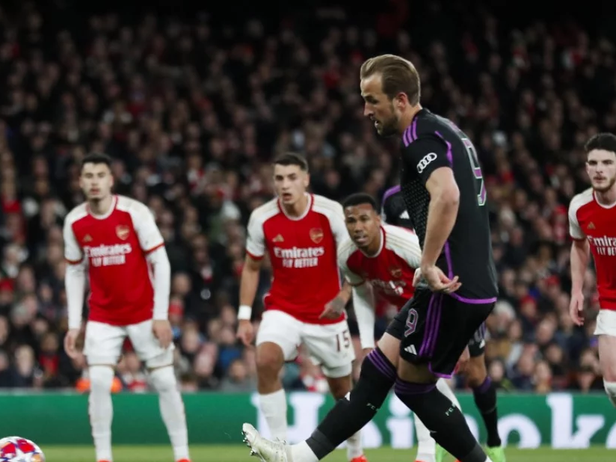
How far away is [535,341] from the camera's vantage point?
106 feet

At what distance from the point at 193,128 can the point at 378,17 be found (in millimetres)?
10187

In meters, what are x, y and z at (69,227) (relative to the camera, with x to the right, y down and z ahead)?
(-1.82, -0.03, 20.06)

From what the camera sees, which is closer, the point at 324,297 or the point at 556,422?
the point at 324,297

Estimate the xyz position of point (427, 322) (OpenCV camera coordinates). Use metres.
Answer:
(0.62, 0.47, 13.52)

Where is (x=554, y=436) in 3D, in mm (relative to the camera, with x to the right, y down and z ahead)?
(2586, 2154, 27548)

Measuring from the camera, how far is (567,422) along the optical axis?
27595 mm

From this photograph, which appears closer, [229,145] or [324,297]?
[324,297]

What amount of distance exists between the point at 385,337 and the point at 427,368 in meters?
0.54

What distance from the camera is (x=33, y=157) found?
1393 inches

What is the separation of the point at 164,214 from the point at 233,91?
7515 mm

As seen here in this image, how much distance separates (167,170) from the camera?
120 feet

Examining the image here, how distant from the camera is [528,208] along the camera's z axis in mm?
38438

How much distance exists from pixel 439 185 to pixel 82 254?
763 cm

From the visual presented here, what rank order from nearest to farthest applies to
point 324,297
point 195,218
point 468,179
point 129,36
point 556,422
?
point 468,179
point 324,297
point 556,422
point 195,218
point 129,36

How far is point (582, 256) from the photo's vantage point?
63.6 ft

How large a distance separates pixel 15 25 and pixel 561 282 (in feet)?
31.2

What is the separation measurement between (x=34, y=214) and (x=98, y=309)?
536 inches

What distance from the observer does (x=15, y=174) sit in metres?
34.8

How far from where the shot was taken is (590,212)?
18.7 m

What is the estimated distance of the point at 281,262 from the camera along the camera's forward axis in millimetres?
19969

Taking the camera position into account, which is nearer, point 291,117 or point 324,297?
point 324,297

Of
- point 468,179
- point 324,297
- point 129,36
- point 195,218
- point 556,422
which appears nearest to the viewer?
point 468,179
